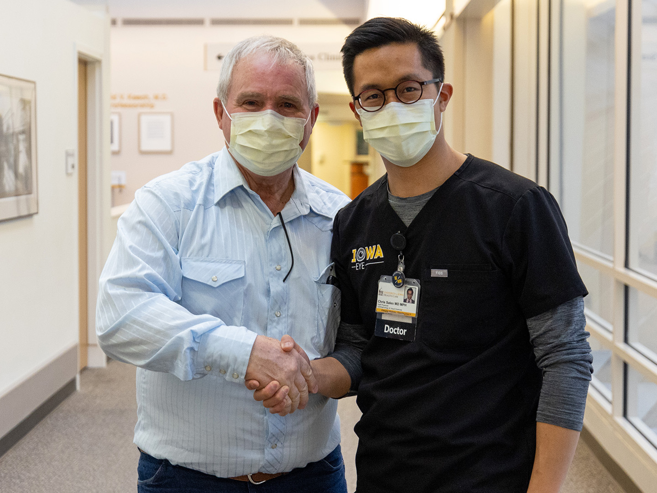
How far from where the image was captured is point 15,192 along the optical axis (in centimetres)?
405

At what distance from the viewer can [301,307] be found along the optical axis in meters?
1.61

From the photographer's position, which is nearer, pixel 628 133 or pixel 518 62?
pixel 628 133

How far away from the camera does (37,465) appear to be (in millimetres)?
3837

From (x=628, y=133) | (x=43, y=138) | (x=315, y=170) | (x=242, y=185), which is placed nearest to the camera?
(x=242, y=185)

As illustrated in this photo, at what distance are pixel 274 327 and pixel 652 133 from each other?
265 cm

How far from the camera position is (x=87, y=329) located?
5893mm

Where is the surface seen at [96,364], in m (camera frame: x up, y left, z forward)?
(-1.02, 2.00, 5.95)

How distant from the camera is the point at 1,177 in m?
3.87

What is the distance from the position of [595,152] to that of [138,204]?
350cm

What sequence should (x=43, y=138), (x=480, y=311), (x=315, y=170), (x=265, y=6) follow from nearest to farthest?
(x=480, y=311), (x=43, y=138), (x=265, y=6), (x=315, y=170)

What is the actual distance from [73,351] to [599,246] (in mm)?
3705

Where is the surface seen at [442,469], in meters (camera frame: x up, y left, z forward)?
(-0.43, -0.22, 1.35)

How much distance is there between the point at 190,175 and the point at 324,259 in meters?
0.37

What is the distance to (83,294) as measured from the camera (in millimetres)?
5814

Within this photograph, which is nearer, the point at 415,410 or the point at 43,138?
the point at 415,410

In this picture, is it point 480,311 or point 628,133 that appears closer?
point 480,311

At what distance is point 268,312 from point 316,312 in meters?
0.12

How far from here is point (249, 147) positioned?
1.62 m

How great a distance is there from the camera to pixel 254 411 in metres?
1.56

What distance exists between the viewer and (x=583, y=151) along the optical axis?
449cm

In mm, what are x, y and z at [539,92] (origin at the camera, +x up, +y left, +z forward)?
(1078, -1476, 4912)

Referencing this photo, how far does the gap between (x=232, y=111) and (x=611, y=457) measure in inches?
113
